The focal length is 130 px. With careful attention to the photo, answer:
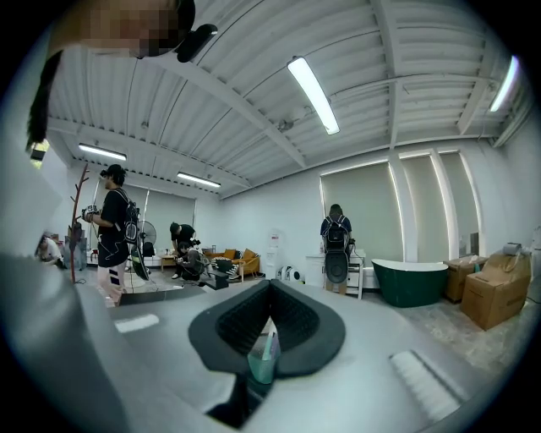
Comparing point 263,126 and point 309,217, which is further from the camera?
point 309,217

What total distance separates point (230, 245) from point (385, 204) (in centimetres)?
463.0

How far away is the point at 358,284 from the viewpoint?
163.2 cm

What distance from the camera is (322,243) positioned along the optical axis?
2527mm

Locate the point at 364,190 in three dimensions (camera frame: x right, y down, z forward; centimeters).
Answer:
(198.3, -52.2, 230.4)

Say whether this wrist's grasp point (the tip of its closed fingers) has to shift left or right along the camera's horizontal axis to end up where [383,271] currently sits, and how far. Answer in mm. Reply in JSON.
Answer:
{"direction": "right", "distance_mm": 1588}

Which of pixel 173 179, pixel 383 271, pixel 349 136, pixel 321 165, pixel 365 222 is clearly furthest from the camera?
pixel 173 179

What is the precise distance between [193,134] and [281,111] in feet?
5.297

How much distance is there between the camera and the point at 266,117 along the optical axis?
1.711 metres

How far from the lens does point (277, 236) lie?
10.395 ft

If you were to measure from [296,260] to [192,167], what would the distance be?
330.0cm

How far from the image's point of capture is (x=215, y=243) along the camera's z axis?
484.0 centimetres

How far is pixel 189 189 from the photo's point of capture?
4207mm

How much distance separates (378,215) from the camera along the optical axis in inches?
82.39

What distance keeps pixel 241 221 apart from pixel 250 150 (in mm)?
2389

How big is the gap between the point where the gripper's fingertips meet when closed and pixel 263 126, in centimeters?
208.3

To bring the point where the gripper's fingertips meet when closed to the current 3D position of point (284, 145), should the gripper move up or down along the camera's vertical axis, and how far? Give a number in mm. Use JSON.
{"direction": "up", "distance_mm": 1305}

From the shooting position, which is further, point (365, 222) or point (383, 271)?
point (365, 222)

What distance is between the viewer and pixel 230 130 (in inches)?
76.30

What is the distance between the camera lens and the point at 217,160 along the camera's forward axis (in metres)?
2.780

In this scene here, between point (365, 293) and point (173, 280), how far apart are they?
4170 millimetres

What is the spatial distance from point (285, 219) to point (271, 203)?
65.1 cm

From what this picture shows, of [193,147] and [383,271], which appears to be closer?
[383,271]

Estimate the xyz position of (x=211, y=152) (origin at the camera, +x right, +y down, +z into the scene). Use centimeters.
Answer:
(-128.1, -137.7, 248.9)

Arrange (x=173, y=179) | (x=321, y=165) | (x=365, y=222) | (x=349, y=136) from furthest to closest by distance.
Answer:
(x=173, y=179) → (x=321, y=165) → (x=365, y=222) → (x=349, y=136)

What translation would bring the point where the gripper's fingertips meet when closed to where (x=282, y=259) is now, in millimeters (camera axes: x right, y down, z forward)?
(321, 1053, 3016)

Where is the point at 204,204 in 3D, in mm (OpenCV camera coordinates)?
(-2535, -438, 4630)
